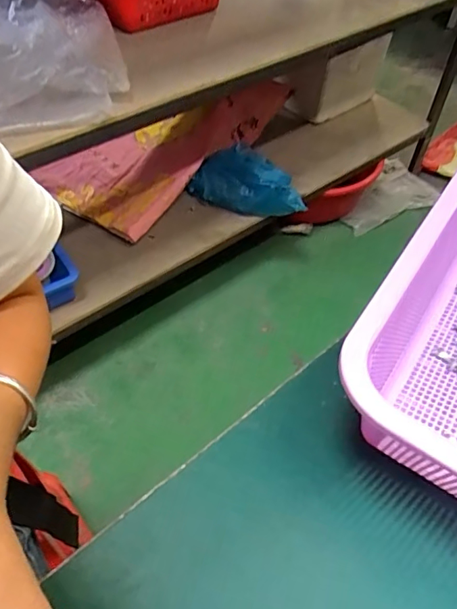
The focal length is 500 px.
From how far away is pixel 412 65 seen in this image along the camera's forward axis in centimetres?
177.4

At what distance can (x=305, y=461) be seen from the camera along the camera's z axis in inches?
11.82

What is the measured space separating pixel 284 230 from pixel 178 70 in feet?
2.122

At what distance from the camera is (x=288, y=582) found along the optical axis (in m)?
0.262

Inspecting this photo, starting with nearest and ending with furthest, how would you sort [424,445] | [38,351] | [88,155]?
[424,445] < [38,351] < [88,155]

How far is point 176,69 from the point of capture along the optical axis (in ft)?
2.810

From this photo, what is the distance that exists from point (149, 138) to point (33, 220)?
3.729ft

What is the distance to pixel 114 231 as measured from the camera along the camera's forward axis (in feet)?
3.684

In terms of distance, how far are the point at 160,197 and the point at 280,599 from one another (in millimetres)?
949

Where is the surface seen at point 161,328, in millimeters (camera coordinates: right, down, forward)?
(-165, 58, 1207)

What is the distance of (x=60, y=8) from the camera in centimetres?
91.2

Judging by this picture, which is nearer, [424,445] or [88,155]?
[424,445]

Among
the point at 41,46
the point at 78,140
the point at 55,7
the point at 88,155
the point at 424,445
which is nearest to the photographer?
the point at 424,445

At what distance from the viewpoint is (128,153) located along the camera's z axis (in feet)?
4.140

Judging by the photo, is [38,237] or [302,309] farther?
[302,309]

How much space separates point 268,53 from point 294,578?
2.544 feet

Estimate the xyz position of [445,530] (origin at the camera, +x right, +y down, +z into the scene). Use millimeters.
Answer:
(123, 129, 283)

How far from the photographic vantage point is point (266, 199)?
1148 millimetres

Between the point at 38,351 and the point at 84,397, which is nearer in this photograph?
the point at 38,351

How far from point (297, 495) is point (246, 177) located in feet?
3.113

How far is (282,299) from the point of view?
1303 mm

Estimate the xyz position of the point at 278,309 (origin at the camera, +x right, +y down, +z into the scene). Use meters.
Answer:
(0.130, 0.013, 1.291)

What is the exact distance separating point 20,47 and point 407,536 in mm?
883
